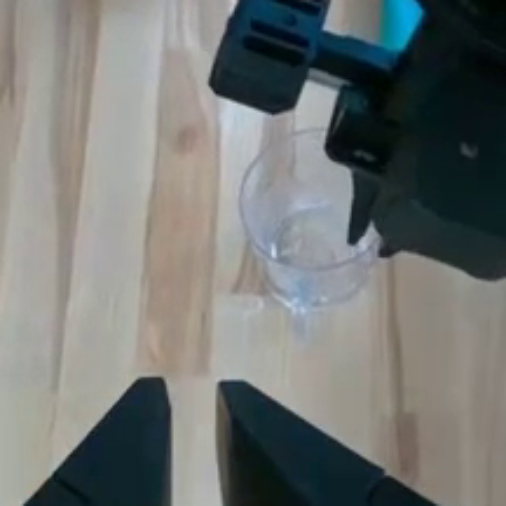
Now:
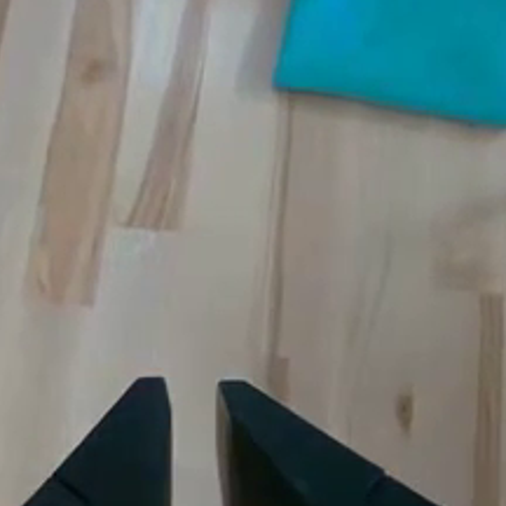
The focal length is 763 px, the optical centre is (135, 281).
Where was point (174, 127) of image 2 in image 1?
[271, 189]
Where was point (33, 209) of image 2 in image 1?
[138, 282]
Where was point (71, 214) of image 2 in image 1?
[176, 284]
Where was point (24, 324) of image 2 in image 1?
hidden
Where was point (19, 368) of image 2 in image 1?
hidden
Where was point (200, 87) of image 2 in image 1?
[293, 147]
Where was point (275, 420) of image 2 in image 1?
on the gripper
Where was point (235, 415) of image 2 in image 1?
on the gripper
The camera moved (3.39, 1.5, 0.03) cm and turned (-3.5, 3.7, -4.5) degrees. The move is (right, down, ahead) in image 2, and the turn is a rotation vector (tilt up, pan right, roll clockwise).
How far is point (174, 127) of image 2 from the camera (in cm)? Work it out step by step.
Match in image 1: (271, 189)
Lens distortion: small
Corrected for the turn = (271, 189) rotated by (3.5, -3.7, 4.5) degrees = (230, 152)
Parallax in x = 230 - 174 = 56 px
Pixels from centre = 230 - 135 = 95 px
Depth = (focal length · move right - pixels from centre · move ahead) / parallax = (763 · 3.39 - 95 · 0.03) / 56 = (2586.57 - 2.85) / 56 = 2583.72 / 56 = 46.1 cm
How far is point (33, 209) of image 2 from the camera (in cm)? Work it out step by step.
Match in image 1: (138, 282)
Lens distortion: small
Corrected for the turn = (138, 282) rotated by (3.5, -3.7, 4.5) degrees = (90, 234)
Parallax in x = 90 - 33 = 57 px
Pixels from centre = 90 - 135 = -45 px
Depth = (focal length · move right - pixels from centre · move ahead) / parallax = (763 · 3.39 - (-45) · 0.03) / 57 = (2586.57 - (-1.35)) / 57 = 2587.92 / 57 = 45.4 cm
